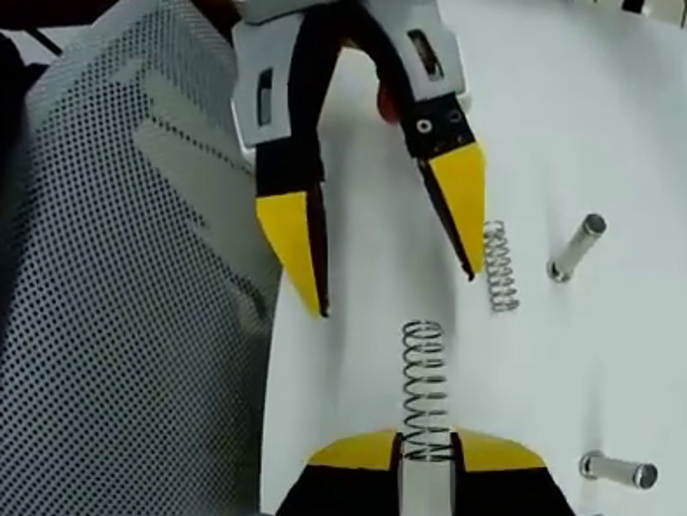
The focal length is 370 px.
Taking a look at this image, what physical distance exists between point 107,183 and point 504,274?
0.735 feet

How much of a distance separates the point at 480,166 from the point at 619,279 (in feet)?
0.447

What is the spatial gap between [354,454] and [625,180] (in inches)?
10.03

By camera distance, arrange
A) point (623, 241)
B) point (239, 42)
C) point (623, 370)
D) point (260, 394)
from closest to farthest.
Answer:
point (239, 42)
point (623, 370)
point (623, 241)
point (260, 394)

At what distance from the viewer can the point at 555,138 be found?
23.3 cm

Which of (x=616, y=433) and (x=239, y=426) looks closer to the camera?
(x=616, y=433)

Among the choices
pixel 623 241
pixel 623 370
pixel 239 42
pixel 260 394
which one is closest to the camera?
pixel 239 42

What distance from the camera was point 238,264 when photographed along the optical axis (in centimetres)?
24.8

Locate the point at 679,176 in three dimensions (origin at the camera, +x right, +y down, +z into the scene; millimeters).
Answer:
(258, -70, 196)

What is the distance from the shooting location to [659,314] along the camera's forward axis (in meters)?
0.161

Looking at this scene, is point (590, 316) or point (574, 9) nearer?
point (590, 316)

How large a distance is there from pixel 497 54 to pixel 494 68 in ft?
0.087

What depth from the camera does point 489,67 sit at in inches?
11.09

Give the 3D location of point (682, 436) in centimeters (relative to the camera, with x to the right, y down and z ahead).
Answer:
(18.9, 10.4, 12.5)

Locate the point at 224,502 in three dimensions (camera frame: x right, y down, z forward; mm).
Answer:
(-81, 146, 183)

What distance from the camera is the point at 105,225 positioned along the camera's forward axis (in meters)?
0.160

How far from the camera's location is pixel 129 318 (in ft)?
0.556

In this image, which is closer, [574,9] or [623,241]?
[623,241]

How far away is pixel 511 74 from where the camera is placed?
273 millimetres

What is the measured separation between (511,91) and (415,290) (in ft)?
0.636

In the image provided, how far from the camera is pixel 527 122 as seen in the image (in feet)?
0.801

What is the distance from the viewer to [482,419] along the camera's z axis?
166 millimetres

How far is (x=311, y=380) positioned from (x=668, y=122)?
1.192 feet
